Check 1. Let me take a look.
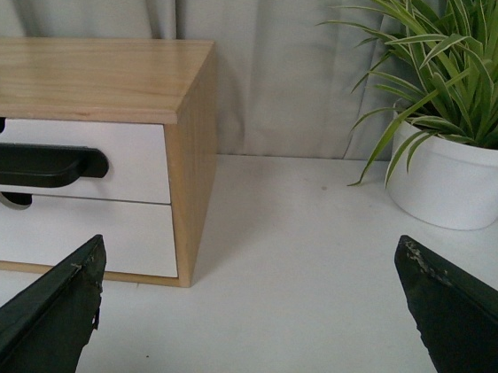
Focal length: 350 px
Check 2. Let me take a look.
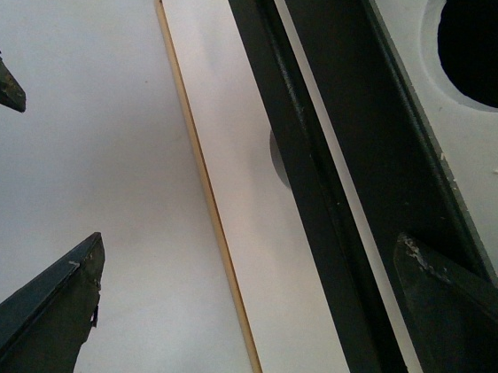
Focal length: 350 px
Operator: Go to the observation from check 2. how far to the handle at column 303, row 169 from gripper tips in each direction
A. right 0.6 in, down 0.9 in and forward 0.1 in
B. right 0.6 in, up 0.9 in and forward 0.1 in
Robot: B.
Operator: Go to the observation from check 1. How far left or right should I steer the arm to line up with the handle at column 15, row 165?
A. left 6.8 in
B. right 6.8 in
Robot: A.
